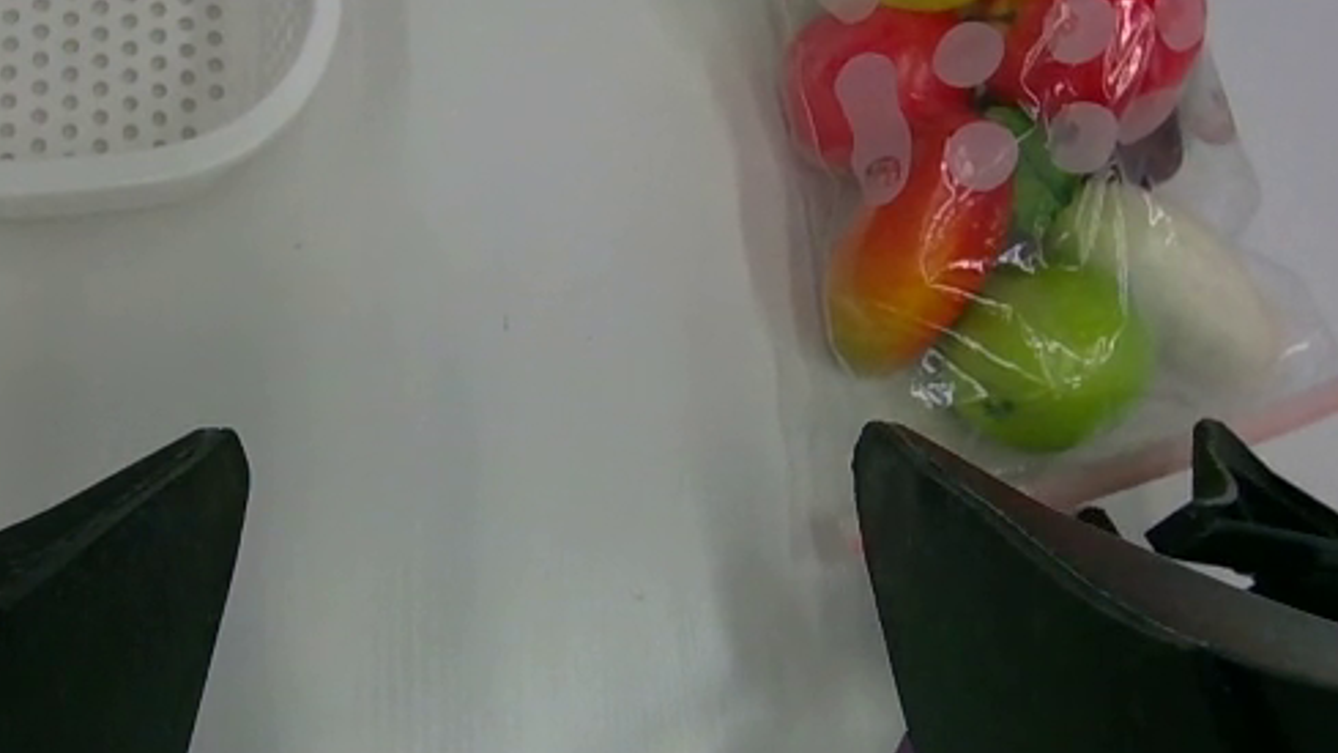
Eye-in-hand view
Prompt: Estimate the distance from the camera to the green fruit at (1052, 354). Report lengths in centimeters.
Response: I'd say 42 cm.

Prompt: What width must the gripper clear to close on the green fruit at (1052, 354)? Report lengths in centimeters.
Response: It measures about 8 cm.

